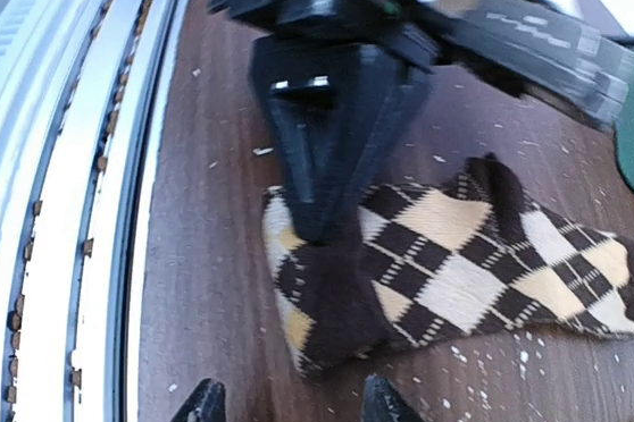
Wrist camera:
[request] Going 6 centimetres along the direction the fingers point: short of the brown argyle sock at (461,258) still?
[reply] Yes.
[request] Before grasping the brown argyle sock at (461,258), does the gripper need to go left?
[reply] No.
